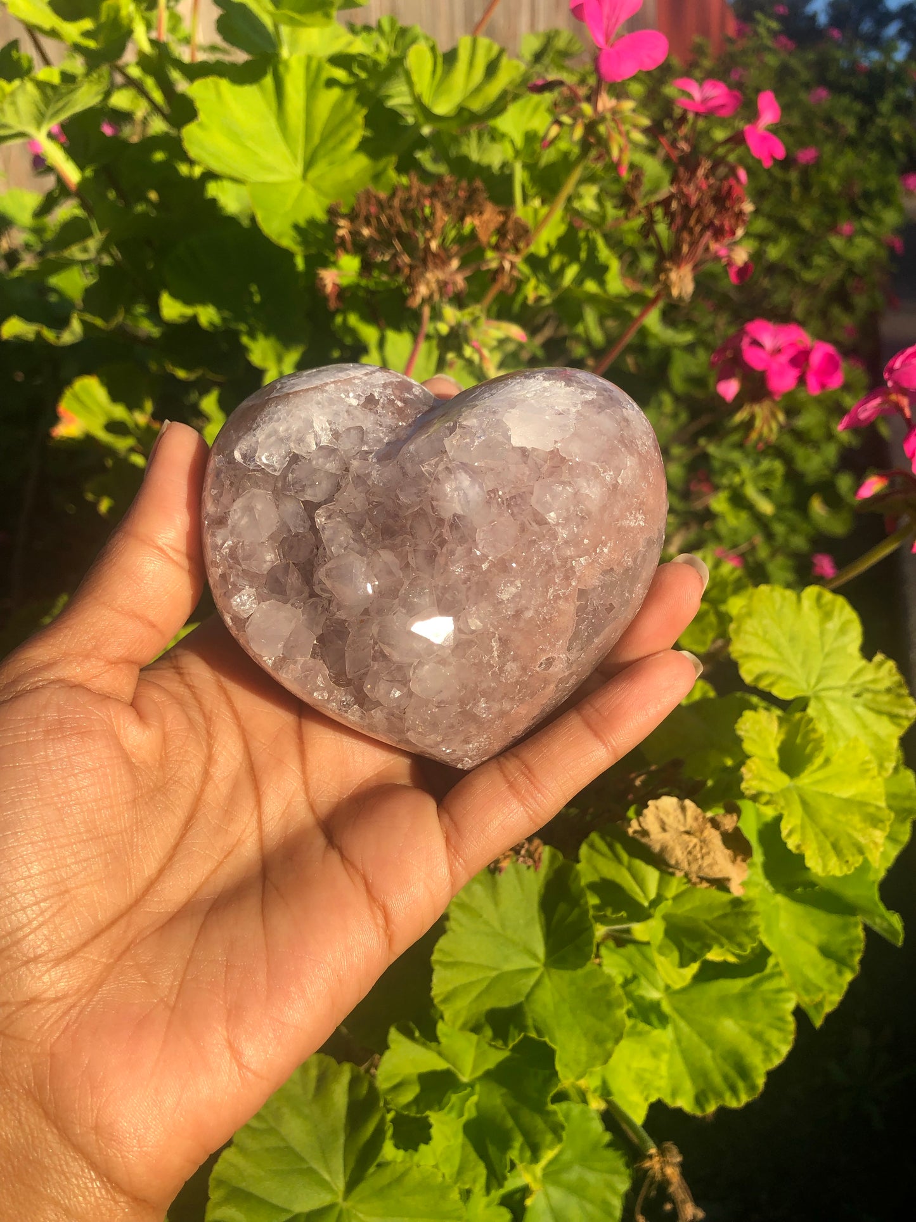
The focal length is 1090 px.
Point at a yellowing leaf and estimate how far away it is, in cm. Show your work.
Position in the image: (816, 789)
Edge pixels: (750, 713), (876, 863)
Size in pixels = √((876 − 750)² + (863 − 713)²) = 196 px
Real size ≈ 5.2 cm
Depth = focal length × real size ÷ size in pixels = 1090 × 5.2 ÷ 196 = 28.9 cm
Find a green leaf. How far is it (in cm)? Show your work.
Position in the image: (530, 962)
Edge pixels: (469, 884), (606, 1059)
Size in pixels = √((606 − 469)² + (1059 − 884)²) = 222 px
Real size ≈ 5.6 cm
Depth = focal length × real size ÷ size in pixels = 1090 × 5.6 ÷ 222 = 27.5 cm
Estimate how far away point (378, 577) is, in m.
0.238
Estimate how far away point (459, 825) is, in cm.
24.0
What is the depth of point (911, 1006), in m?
0.378
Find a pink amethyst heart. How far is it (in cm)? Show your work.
Position in the image: (433, 545)
Edge pixels: (206, 552), (661, 538)
Size in pixels = √((661 − 206)² + (552 − 538)²) = 455 px
Real size ≈ 10.1 cm
Depth = focal length × real size ÷ size in pixels = 1090 × 10.1 ÷ 455 = 24.2 cm
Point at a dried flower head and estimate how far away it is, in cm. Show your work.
Position in the image: (429, 237)
Edge pixels: (336, 240), (529, 234)
Size in pixels = √((529 − 336)² + (240 − 234)²) = 193 px
Real size ≈ 5.1 cm
Depth = focal length × real size ÷ size in pixels = 1090 × 5.1 ÷ 193 = 28.8 cm
